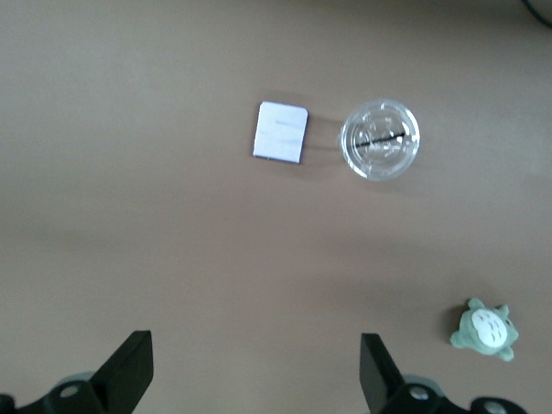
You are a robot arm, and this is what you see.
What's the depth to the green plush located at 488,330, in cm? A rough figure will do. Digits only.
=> 57
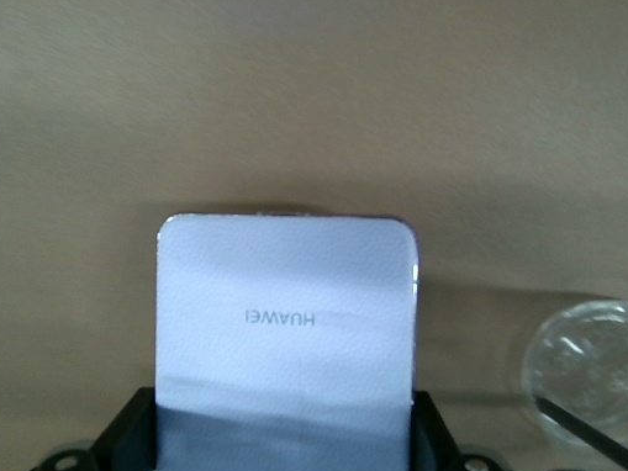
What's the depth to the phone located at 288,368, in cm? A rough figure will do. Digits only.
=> 13
